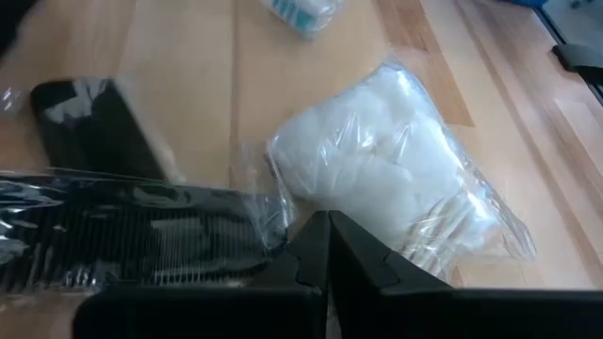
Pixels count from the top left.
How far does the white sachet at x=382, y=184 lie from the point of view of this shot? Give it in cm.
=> ~12.6 cm
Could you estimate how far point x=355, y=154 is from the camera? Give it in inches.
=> ~5.1 in
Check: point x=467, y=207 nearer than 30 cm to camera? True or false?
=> true
